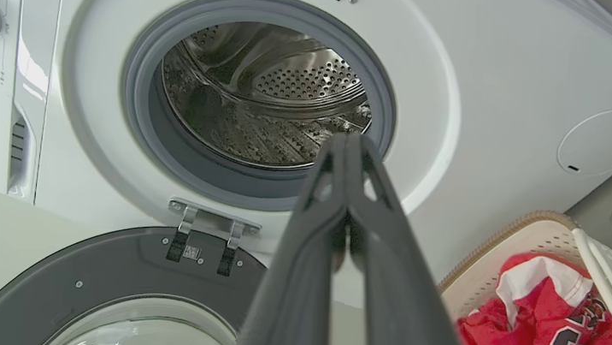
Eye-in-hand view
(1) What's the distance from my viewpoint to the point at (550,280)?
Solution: 53.1 cm.
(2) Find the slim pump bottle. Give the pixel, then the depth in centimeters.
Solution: The camera can't see the slim pump bottle from here.
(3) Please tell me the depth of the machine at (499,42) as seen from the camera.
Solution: 41.2 cm.
